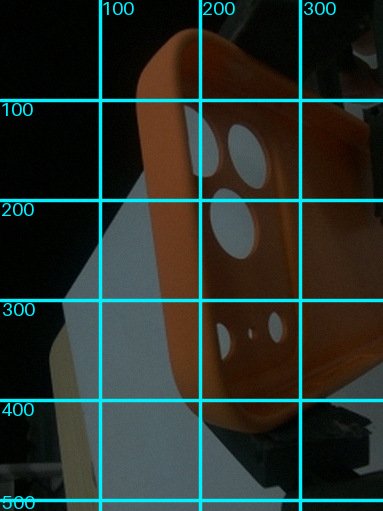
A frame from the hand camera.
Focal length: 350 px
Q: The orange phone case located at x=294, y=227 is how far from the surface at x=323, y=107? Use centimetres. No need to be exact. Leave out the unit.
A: 3
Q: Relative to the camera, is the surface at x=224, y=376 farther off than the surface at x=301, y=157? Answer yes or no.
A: No
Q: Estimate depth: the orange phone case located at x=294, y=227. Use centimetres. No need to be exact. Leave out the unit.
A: 9
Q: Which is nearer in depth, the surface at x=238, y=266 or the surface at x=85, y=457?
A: surface at x=238, y=266
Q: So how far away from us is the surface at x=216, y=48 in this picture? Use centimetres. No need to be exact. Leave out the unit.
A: 7
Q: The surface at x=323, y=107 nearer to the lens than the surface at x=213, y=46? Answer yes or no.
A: No
